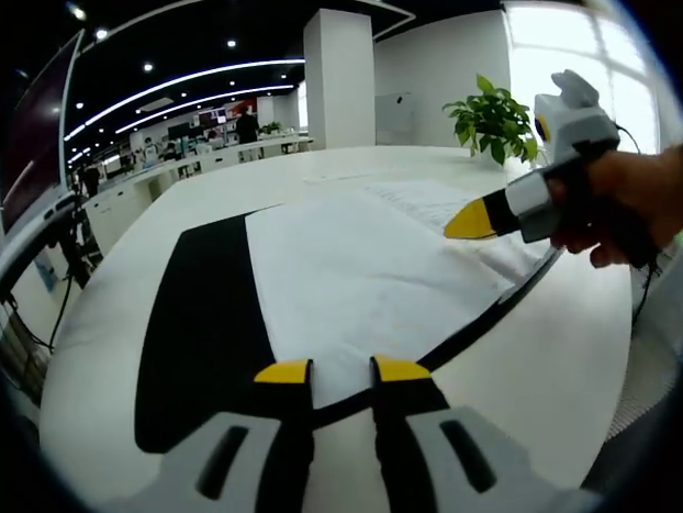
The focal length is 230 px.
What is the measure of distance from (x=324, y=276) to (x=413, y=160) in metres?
0.657

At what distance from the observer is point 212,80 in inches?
152.58

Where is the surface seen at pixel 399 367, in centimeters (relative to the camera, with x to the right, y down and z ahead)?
(2.6, 5.0, 9.3)

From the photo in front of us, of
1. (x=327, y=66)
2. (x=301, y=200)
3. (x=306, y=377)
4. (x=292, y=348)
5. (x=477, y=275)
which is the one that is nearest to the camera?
(x=306, y=377)

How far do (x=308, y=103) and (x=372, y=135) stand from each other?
996 mm

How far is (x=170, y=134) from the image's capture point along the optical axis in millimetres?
3607

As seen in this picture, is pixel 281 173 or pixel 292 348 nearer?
pixel 292 348

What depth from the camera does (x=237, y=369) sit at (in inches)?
4.66

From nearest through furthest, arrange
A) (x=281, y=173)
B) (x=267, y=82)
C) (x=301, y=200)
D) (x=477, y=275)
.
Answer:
(x=477, y=275)
(x=301, y=200)
(x=281, y=173)
(x=267, y=82)

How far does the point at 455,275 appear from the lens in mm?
173

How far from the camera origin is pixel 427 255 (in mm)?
200

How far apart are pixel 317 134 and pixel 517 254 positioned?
9.711ft

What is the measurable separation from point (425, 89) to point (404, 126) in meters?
0.664

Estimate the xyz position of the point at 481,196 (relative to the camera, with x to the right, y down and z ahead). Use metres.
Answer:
(0.273, -0.117, 0.380)

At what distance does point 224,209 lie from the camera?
0.370 metres

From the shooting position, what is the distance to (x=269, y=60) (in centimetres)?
331.9

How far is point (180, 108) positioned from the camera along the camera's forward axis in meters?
4.273

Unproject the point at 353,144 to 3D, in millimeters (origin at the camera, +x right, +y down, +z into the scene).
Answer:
(147, -1431, 2714)

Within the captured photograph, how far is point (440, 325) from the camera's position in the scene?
0.135m

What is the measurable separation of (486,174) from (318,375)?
733 mm

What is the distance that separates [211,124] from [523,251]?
5.238 meters

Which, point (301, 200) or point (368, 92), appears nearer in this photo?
point (301, 200)

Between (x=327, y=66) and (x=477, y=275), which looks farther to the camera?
(x=327, y=66)
